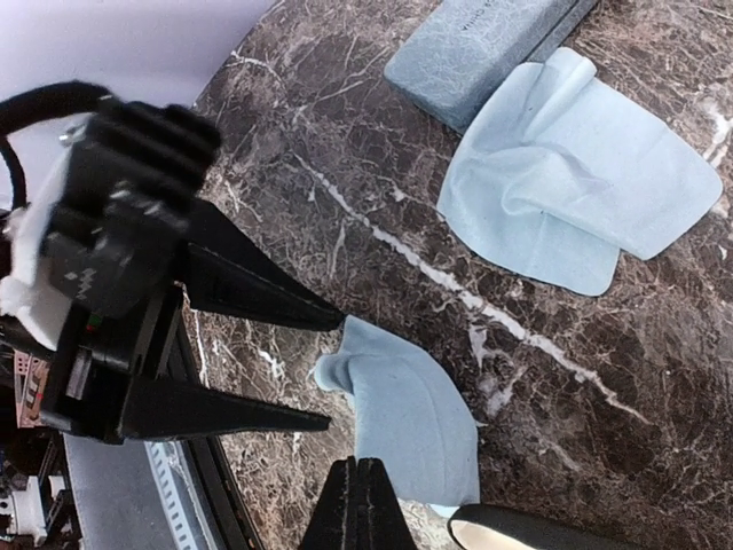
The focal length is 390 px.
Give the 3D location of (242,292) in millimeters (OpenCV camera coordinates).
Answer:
(-50, 7, 167)

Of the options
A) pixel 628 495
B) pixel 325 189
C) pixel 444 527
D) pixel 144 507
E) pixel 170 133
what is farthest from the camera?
pixel 144 507

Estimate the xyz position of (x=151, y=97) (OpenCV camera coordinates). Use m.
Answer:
(-0.283, -0.246, 0.457)

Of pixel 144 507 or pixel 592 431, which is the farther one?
pixel 144 507

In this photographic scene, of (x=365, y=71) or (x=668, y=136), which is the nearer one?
(x=668, y=136)

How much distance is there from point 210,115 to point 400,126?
0.930ft

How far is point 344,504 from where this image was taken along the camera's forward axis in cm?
7.1

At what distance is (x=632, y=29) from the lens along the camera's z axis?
15.1 cm

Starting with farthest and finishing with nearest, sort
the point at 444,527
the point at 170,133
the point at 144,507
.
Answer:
the point at 144,507 > the point at 444,527 > the point at 170,133

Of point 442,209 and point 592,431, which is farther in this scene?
point 442,209

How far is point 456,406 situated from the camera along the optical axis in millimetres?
145

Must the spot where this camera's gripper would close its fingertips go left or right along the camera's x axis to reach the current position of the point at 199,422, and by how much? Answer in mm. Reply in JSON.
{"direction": "left", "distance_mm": 52}

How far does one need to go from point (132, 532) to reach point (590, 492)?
0.459 metres

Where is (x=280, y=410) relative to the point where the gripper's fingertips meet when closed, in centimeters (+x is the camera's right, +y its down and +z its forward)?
(-2.8, -0.3, 4.0)

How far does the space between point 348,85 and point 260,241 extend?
137 mm

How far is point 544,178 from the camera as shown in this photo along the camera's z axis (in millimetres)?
159

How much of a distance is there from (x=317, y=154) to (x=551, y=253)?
18.0cm

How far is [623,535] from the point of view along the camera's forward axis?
0.371 feet

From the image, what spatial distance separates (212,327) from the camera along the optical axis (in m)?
0.307

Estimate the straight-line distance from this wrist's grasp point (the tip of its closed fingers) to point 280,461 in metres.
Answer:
0.162

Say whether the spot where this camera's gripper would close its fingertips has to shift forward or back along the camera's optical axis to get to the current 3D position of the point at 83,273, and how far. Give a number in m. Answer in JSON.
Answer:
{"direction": "back", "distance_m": 0.037}

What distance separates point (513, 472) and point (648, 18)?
25.1 cm

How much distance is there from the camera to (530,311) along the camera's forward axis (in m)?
0.165

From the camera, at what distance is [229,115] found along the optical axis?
38.1cm

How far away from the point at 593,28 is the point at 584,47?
0.057ft

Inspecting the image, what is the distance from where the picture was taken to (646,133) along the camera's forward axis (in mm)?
142

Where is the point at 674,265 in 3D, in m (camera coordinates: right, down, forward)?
(0.135, -0.004, 0.129)
